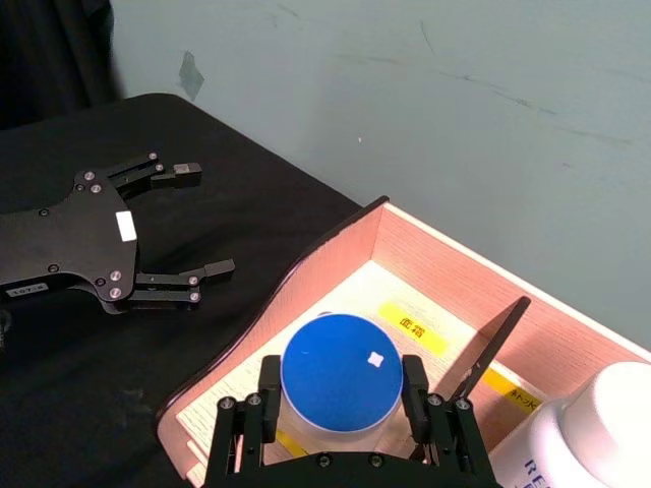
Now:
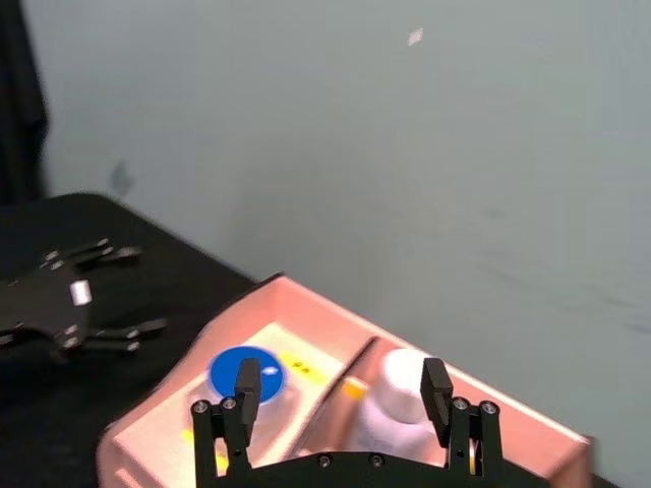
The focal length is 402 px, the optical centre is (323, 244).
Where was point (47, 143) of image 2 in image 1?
[114, 37]
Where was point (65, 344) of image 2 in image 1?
[106, 296]
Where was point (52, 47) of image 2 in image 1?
out of view
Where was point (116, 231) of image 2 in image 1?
[189, 137]
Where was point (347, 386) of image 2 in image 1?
[488, 375]
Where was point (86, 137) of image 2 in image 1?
[150, 25]
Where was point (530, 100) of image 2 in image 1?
out of view
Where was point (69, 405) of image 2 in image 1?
[141, 343]
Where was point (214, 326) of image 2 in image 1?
[295, 276]
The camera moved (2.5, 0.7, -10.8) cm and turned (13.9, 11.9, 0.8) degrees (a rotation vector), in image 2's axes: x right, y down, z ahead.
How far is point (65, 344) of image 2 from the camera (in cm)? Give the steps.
Same point in image 1: (106, 296)
Lens distortion: small
Without the rotation = (106, 296) rotated by (-13.9, -11.9, -0.8) degrees = (-38, 423)
Disparity in x = -38 − 65 = -103 px
Pixels from centre = -38 − 323 = -361 px
Depth = (focal length × move right − pixels from centre × move ahead) / disparity = (402 × 2.5 − (-361) × (-10.8)) / (-103) = (1005 − 3898.8) / (-103) = -2893.8 / (-103) = 28.1 cm
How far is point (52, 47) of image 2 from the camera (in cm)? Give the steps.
Same point in image 1: out of view, so can't triangulate
Depth by eye ≈ 70.0 cm
